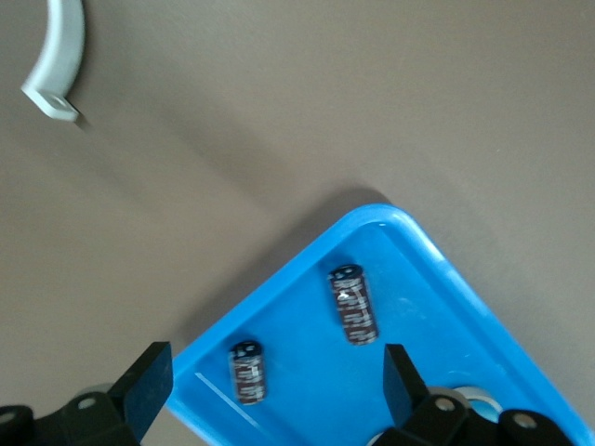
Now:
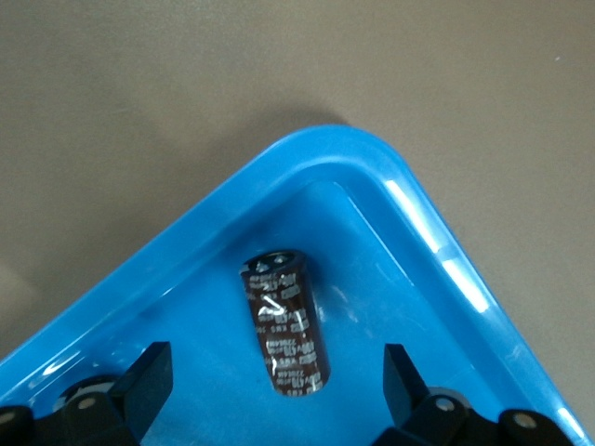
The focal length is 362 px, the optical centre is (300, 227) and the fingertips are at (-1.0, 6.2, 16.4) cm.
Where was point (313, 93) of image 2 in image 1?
[361, 179]
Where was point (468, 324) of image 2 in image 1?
[468, 315]
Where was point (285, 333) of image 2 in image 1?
[354, 310]
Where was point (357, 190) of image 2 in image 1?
[390, 232]
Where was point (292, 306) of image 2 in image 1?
[357, 295]
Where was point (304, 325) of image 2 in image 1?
[365, 305]
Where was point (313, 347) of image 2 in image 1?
[370, 317]
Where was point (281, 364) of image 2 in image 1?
[352, 327]
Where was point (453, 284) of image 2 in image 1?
[451, 286]
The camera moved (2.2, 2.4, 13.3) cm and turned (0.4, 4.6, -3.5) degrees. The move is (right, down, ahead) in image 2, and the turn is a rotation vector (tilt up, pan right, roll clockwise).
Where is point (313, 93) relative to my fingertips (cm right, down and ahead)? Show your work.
Same point in image 1: (361, 179)
Lens distortion: small
Without the rotation = (361, 179) rotated by (-0.4, -4.6, 3.5) degrees = (334, 185)
Shift in y = 185 - 93 = 92 px
Pixels from centre = 185 - 227 = -42 px
Depth = (focal length * move down - pixels from centre * move ahead) / shift = (362 * 2.4 - (-42) * 13.3) / 92 = (868.8 - (-558.6)) / 92 = 1427.4 / 92 = 15.5 cm
Right of the camera = (x - centre x) * depth / focal length = (313 - 300) * 15.5 / 362 = 0.6 cm
Down from the camera = (y - centre y) * depth / focal length = (93 - 227) * 15.5 / 362 = -5.7 cm
Offset = (right, down, depth) - fingertips = (0.6, -5.7, 15.5) - (-1.0, 6.2, 16.4) = (1.6, -11.9, -0.9) cm
If I closed now, would that point be between the fingertips? no
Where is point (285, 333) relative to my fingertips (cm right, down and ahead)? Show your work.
Same point in image 1: (354, 310)
Lens distortion: small
Without the rotation = (354, 310) rotated by (-0.4, -4.6, 3.5) degrees = (319, 314)
Shift in x = 319 - 285 = 34 px
Pixels from centre = 319 - 300 = 19 px
Depth = (focal length * move right - pixels from centre * move ahead) / shift = (362 * 2.2 - 19 * 13.3) / 34 = (796.4 - 252.7) / 34 = 543.7 / 34 = 16.0 cm
Right of the camera = (x - centre x) * depth / focal length = (285 - 300) * 16.0 / 362 = -0.7 cm
Down from the camera = (y - centre y) * depth / focal length = (333 - 227) * 16.0 / 362 = 4.7 cm
Offset = (right, down, depth) - fingertips = (-0.7, 4.7, 16.0) - (-1.0, 6.2, 16.4) = (0.3, -1.5, -0.4) cm
If I closed now, would that point be between the fingertips? maybe
